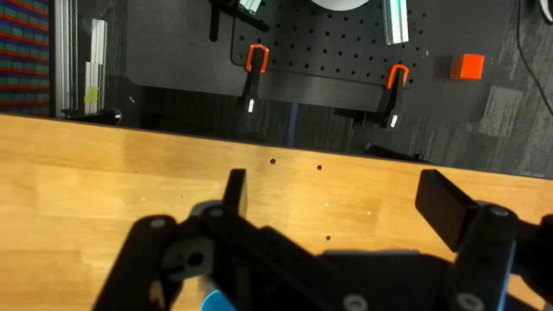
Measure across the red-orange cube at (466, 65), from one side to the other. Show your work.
Real size ≈ 4.1 cm
Edge pixels: (466, 79), (467, 54)
Apparent size = √((467 − 466)² + (79 − 54)²) = 25 px
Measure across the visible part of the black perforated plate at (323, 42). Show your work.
Real size ≈ 31.2 cm
Edge pixels: (233, 42), (425, 42)
Apparent size = 425 − 233 = 192 px
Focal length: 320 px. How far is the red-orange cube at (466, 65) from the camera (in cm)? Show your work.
Distance = focal length × real size ÷ apparent size = 320 × 4.1 ÷ 25 = 52.5 cm
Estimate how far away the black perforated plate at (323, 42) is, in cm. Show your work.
Distance = focal length × real size ÷ apparent size = 320 × 31.2 ÷ 192 = 52.0 cm
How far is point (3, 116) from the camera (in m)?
0.453
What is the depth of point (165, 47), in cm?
46.8
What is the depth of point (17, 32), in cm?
78.7
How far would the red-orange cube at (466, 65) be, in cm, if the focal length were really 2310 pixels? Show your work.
Distance = focal length × real size ÷ apparent size = 2310 × 4.1 ÷ 25 = 378.8 cm
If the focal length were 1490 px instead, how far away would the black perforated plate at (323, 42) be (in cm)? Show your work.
Distance = focal length × real size ÷ apparent size = 1490 × 31.2 ÷ 192 = 242.1 cm
